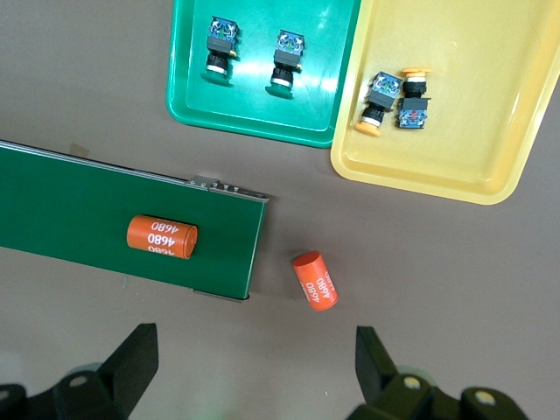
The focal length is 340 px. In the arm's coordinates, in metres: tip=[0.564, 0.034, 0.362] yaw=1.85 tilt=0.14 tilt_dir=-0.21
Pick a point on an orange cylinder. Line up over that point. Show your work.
Orange cylinder: pixel (156, 235)
Where the gripper would land: (287, 194)
Error right in the image ~ -0.171 m
Error up in the image ~ -0.037 m
Image right, in the arm's axes = (cos(yaw), sin(yaw)) = (cos(1.85), sin(1.85)) = (-0.276, 0.961)
Image up, in the arm's axes = (-sin(yaw), cos(yaw)) = (-0.961, -0.276)
Move = error right * image right + error up * image up = -0.171 * (-0.276, 0.961) + (-0.037) * (-0.961, -0.276) = (0.083, -0.154) m
Target = tip + move = (0.564, 0.034) + (0.083, -0.154) = (0.647, -0.120) m
Length of the move = sqrt(0.083**2 + (-0.154)**2) = 0.175 m
Lined up to begin with (within 0.02 m)? 0.175 >= 0.02, so no
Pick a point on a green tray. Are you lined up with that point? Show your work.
Green tray: pixel (241, 108)
Where the gripper would land: (287, 194)
Error right in the image ~ -0.065 m
Error up in the image ~ 0.127 m
Image right, in the arm's axes = (cos(yaw), sin(yaw)) = (cos(1.85), sin(1.85)) = (-0.276, 0.961)
Image up, in the arm's axes = (-sin(yaw), cos(yaw)) = (-0.961, -0.276)
Move = error right * image right + error up * image up = -0.065 * (-0.276, 0.961) + 0.127 * (-0.961, -0.276) = (-0.104, -0.098) m
Target = tip + move = (0.564, 0.034) + (-0.104, -0.098) = (0.460, -0.064) m
Length of the move = sqrt((-0.104)**2 + (-0.098)**2) = 0.143 m
Lined up (within 0.02 m)? 0.143 >= 0.02, so no
